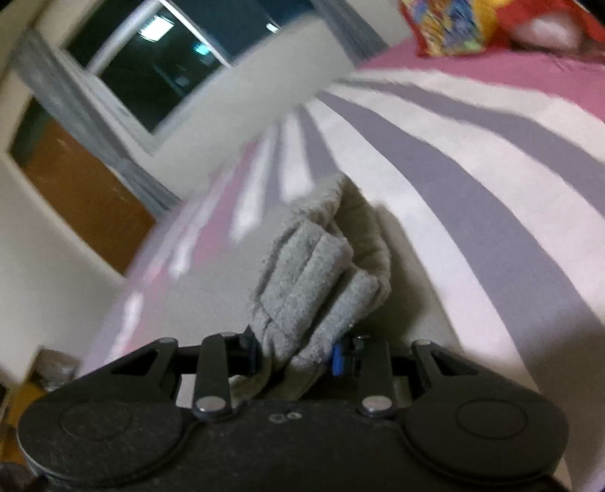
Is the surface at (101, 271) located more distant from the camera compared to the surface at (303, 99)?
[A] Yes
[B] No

A

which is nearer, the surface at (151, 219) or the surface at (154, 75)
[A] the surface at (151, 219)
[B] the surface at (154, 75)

B

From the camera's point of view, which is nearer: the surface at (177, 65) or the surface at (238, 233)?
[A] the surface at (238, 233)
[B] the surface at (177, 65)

A

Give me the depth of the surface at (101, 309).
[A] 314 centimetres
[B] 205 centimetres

B

